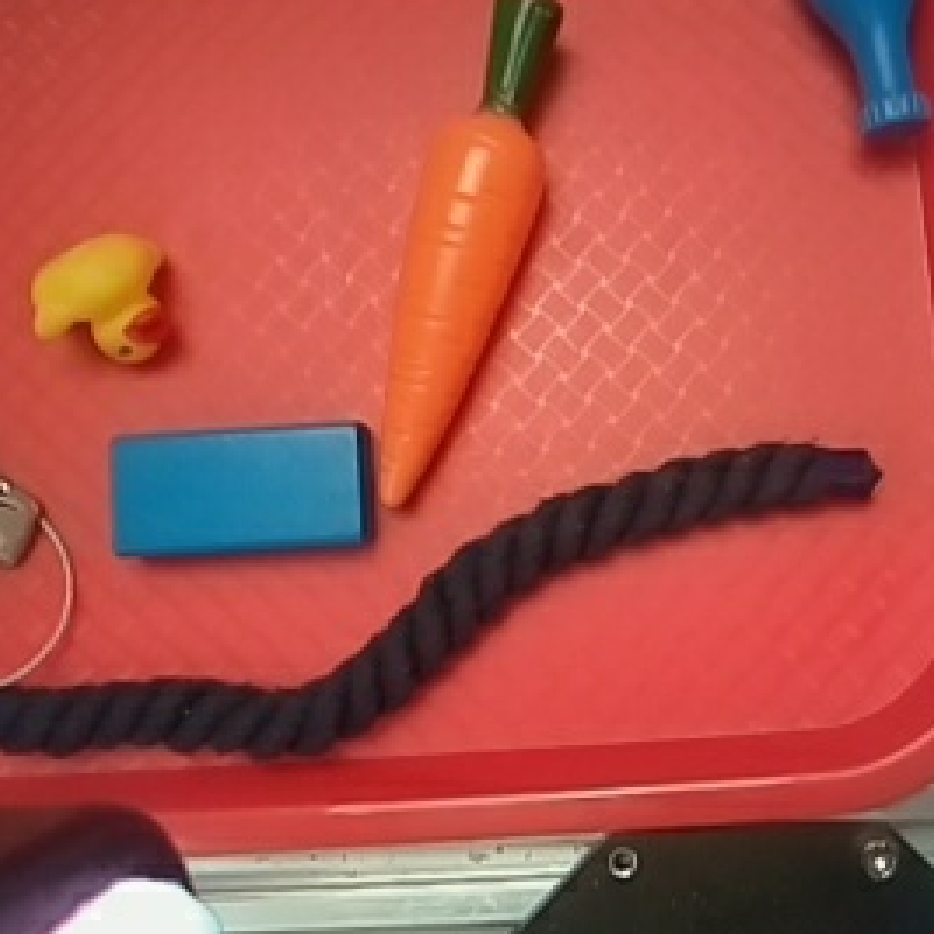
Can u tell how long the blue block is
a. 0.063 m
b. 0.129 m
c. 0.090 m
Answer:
a
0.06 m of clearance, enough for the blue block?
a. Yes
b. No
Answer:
a
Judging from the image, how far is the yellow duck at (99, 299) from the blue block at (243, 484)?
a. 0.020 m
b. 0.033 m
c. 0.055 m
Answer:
c
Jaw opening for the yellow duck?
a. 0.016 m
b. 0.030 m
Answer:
b
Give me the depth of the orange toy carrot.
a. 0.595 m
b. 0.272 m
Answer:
b
